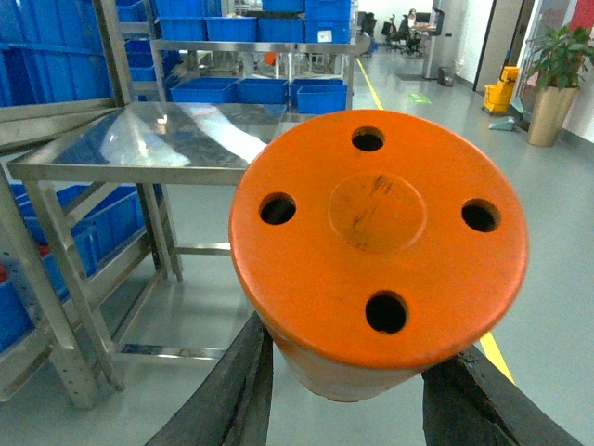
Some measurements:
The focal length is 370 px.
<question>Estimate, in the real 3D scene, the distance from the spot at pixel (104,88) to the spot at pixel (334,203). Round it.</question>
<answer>Best guess: 144 cm.</answer>
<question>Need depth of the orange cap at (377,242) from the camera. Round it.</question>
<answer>6 cm from the camera.</answer>
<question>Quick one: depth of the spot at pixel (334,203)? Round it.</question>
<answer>About 7 cm.</answer>
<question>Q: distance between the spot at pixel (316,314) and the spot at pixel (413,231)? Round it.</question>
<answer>Approximately 2 cm.</answer>
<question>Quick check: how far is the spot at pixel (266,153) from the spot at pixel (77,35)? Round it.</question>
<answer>It comes to 134 cm.</answer>
